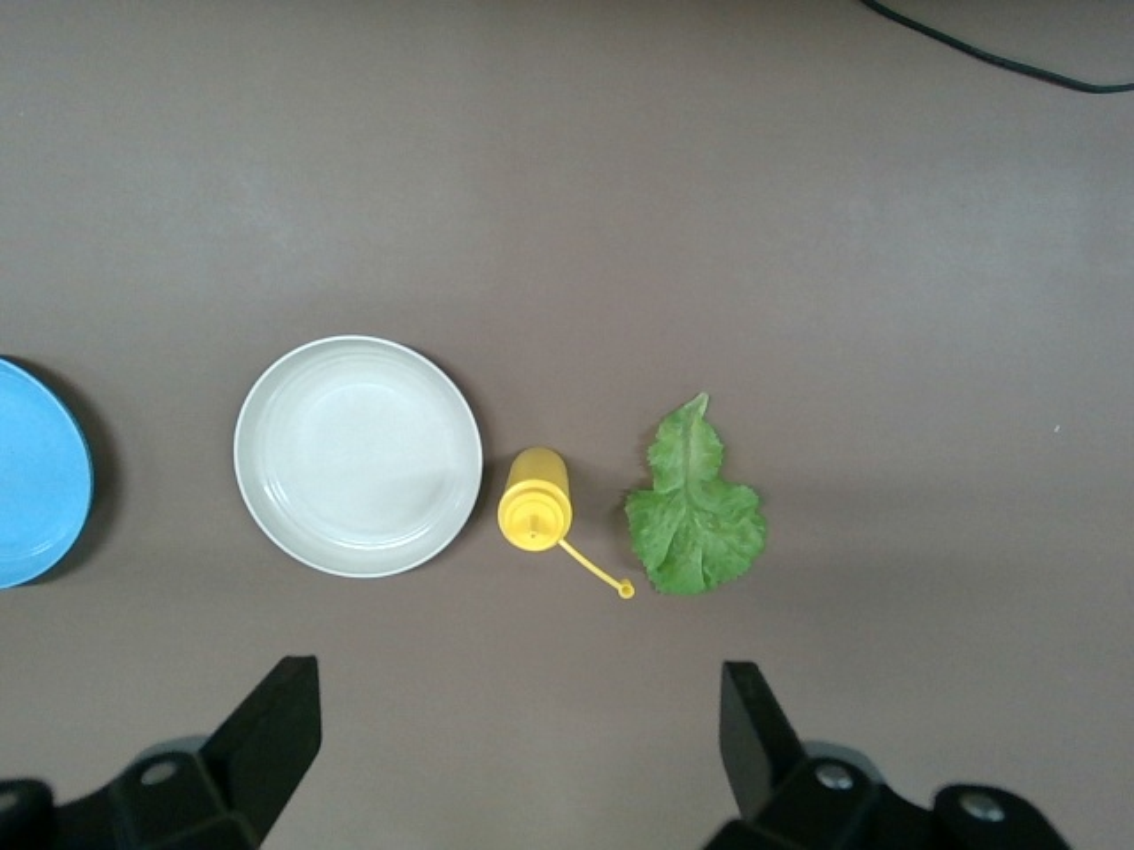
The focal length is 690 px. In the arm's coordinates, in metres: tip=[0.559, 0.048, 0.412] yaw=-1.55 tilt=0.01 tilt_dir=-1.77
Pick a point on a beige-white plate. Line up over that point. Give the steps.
Beige-white plate: pixel (358, 454)
Going straight down, the gripper lands at: (546, 440)
Gap right in the picture ≈ -0.155 m
Gap up in the picture ≈ -0.008 m
Picture right, in the arm's axes = (cos(yaw), sin(yaw)) = (cos(-1.55), sin(-1.55)) = (0.021, -1.000)
Picture up, in the arm's axes = (-sin(yaw), cos(yaw)) = (1.000, 0.021)
Move = gap right × picture right + gap up × picture up = -0.155 × (0.021, -1.000) + (-0.008) × (1.000, 0.021) = (-0.011, 0.155) m
New position = tip + move = (0.559, 0.048) + (-0.011, 0.155) = (0.548, 0.203) m
Length of the move = √((-0.011)² + 0.155²) = 0.155 m
Lined up to begin with (within 0.02 m)? 0.155 ≥ 0.02, so no
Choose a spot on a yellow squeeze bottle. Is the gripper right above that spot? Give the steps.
Yellow squeeze bottle: pixel (535, 498)
Going straight down, the gripper lands at: (546, 440)
Gap right in the picture ≈ -0.005 m
Gap up in the picture ≈ -0.017 m
Picture right, in the arm's axes = (cos(yaw), sin(yaw)) = (cos(-1.55), sin(-1.55)) = (0.021, -1.000)
Picture up, in the arm's axes = (-sin(yaw), cos(yaw)) = (1.000, 0.021)
Move = gap right × picture right + gap up × picture up = -0.005 × (0.021, -1.000) + (-0.017) × (1.000, 0.021) = (-0.017, 0.005) m
New position = tip + move = (0.559, 0.048) + (-0.017, 0.005) = (0.542, 0.053) m
Length of the move = √((-0.017)² + 0.005²) = 0.018 m
Lined up (within 0.02 m)? 0.018 < 0.02, so yes
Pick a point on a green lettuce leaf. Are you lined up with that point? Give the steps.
Green lettuce leaf: pixel (695, 514)
Going straight down, the gripper lands at: (546, 440)
Gap right in the picture ≈ 0.124 m
Gap up in the picture ≈ -0.064 m
Picture right, in the arm's axes = (cos(yaw), sin(yaw)) = (cos(-1.55), sin(-1.55)) = (0.021, -1.000)
Picture up, in the arm's axes = (-sin(yaw), cos(yaw)) = (1.000, 0.021)
Move = gap right × picture right + gap up × picture up = 0.124 × (0.021, -1.000) + (-0.064) × (1.000, 0.021) = (-0.061, -0.125) m
New position = tip + move = (0.559, 0.048) + (-0.061, -0.125) = (0.498, -0.077) m
Length of the move = √((-0.061)² + (-0.125)²) = 0.139 m
Lined up (within 0.02 m)? 0.139 ≥ 0.02, so no
